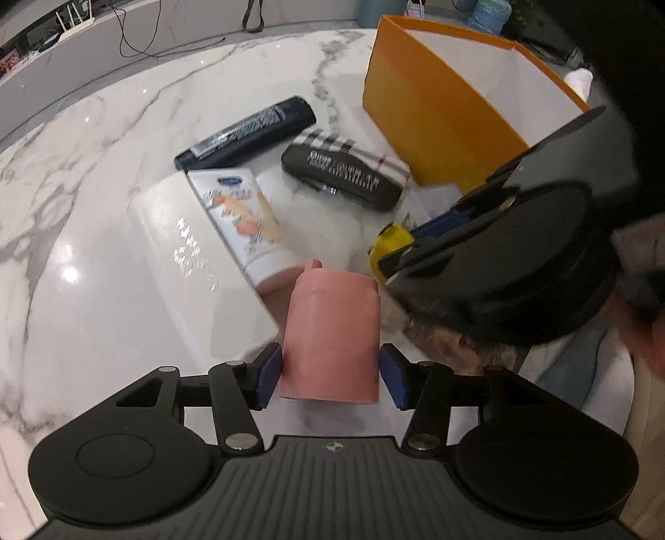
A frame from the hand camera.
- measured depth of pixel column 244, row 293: 182 millimetres
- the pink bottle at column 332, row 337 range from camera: 134 millimetres
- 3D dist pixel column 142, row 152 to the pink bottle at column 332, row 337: 280 millimetres
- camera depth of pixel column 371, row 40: 415 millimetres
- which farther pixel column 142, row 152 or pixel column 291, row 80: pixel column 291, row 80
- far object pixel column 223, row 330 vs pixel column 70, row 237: pixel column 70, row 237
